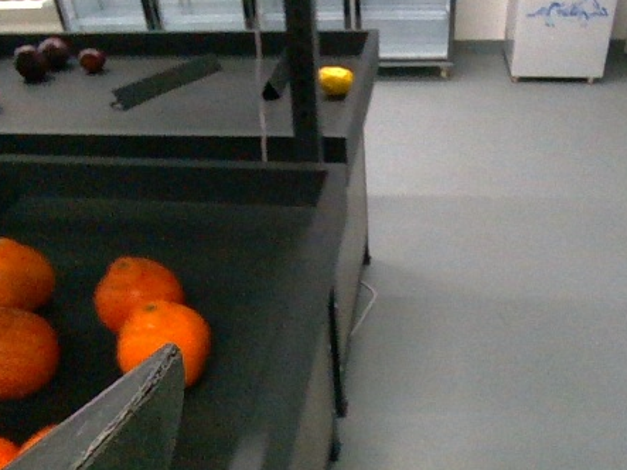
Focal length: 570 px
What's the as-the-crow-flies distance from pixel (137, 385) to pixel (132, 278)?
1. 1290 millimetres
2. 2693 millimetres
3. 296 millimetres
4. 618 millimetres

4

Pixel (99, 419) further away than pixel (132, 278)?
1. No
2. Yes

1

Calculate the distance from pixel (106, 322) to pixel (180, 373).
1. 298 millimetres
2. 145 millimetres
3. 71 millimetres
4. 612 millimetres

4

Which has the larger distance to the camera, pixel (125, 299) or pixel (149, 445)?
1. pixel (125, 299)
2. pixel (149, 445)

1

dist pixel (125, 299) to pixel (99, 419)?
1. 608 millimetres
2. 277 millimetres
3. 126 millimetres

1

